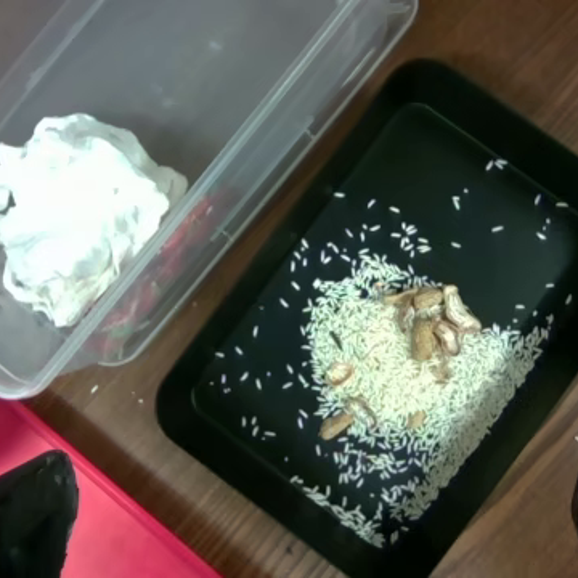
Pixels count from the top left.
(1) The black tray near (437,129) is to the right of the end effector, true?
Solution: Yes.
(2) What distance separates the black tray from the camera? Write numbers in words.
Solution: Thirty-four centimetres.
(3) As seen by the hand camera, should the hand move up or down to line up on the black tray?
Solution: Up.
